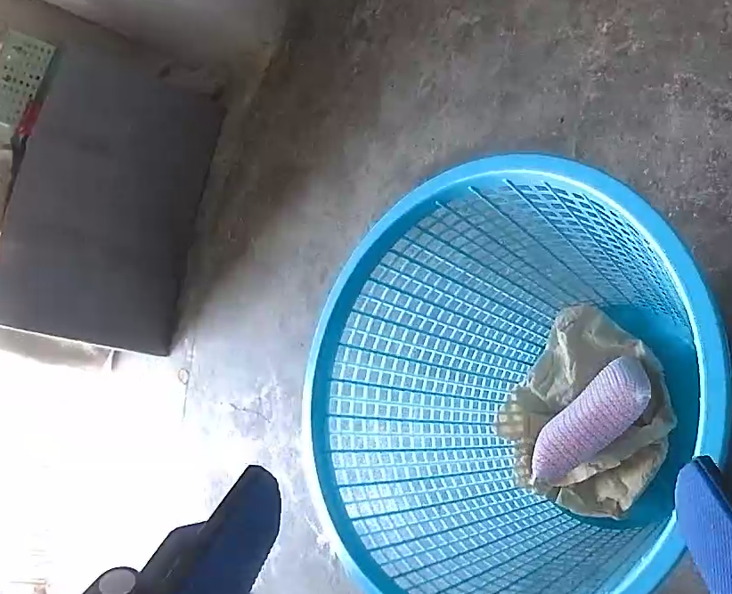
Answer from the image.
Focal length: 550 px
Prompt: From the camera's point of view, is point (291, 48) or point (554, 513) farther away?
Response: point (291, 48)

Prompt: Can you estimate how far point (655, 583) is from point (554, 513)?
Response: Approximately 0.211 m.

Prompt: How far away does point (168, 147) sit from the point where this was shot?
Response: Estimated at 1.074 m.

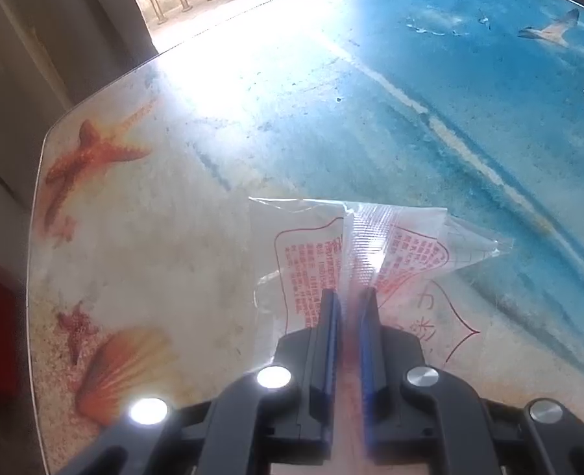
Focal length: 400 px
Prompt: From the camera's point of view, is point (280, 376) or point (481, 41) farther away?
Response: point (481, 41)

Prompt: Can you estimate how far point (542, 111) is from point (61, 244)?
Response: Approximately 0.381 m.

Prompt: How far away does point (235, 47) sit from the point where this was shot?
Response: Estimated at 0.386 m.

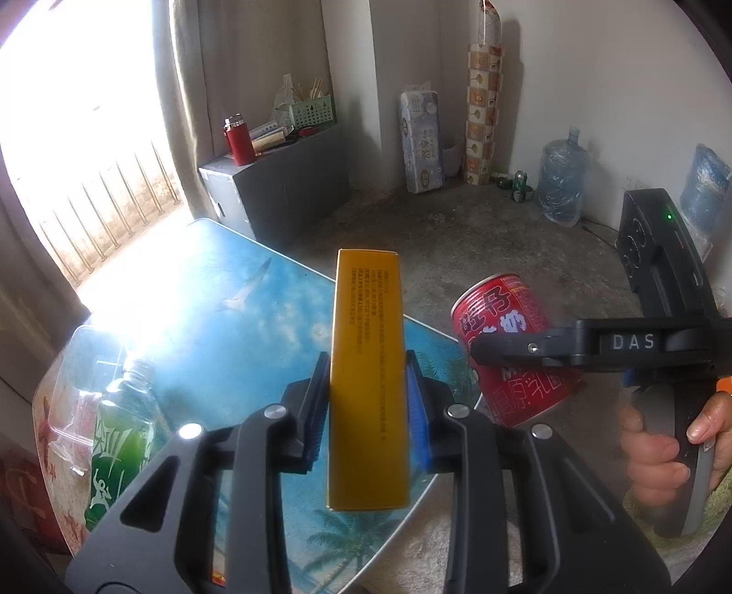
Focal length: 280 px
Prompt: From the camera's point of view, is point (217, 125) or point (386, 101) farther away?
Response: point (386, 101)

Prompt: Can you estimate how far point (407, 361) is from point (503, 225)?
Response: Approximately 1.254 m.

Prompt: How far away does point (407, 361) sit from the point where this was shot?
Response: Estimated at 0.109 m.

